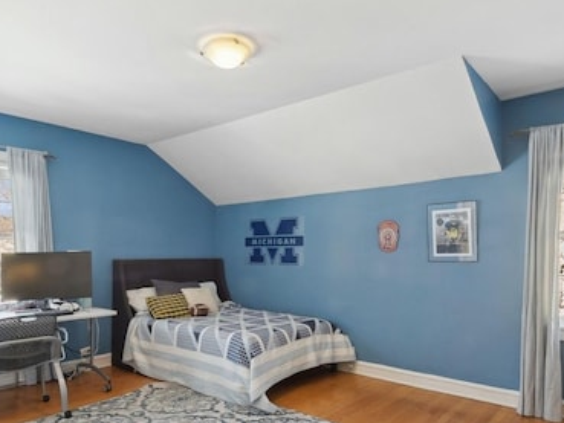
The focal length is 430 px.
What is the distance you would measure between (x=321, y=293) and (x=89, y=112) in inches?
115

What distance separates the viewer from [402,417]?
3103 millimetres

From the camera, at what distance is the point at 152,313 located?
421cm

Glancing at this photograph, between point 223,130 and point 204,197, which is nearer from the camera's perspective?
point 223,130

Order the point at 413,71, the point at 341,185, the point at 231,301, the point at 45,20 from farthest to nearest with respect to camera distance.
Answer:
the point at 231,301, the point at 341,185, the point at 413,71, the point at 45,20

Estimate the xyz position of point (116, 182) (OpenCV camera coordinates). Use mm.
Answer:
(-1847, -299, 4737)

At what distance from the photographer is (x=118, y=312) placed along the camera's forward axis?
4.43 meters

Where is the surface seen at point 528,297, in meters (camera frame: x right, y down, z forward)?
(1.87, 0.67, 3.26)

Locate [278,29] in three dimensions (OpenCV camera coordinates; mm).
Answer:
(-25, -1025, 2564)

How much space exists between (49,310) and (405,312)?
3186 millimetres

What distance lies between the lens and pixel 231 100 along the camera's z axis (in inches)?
146

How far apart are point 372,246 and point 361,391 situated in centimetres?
141

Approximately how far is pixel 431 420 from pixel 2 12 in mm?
3743

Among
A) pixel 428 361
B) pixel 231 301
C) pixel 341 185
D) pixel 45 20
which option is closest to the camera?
pixel 45 20

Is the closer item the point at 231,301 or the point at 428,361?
the point at 428,361

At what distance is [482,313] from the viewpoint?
3.59m

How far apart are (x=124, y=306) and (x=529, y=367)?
12.5ft

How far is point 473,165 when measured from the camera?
3.69m

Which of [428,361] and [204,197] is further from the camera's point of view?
[204,197]

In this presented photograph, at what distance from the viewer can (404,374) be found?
3.93m

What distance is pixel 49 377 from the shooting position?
12.9ft

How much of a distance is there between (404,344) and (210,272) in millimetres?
2609

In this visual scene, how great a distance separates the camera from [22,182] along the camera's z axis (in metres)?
3.87
